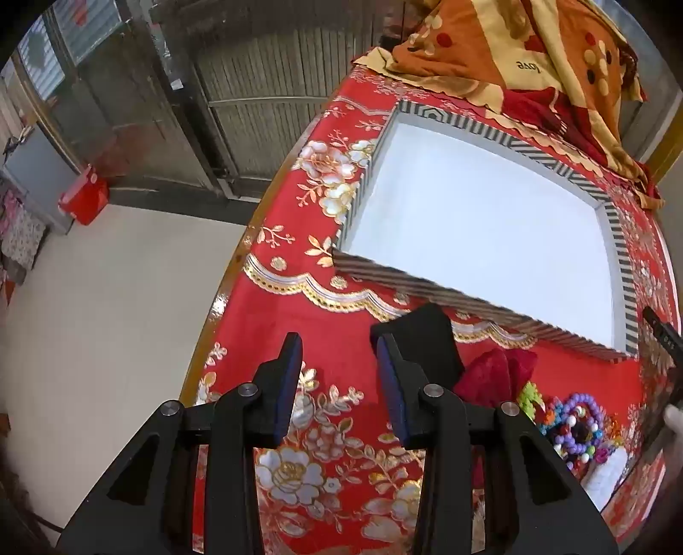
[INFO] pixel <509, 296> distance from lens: 19.1 centimetres
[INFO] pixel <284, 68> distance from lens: 60.0 centimetres
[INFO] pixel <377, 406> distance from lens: 16.7 centimetres
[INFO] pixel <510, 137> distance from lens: 23.1 centimetres
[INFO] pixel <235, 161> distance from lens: 106.4 centimetres
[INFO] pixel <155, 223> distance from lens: 127.6 centimetres
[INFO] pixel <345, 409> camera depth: 16.8 centimetres
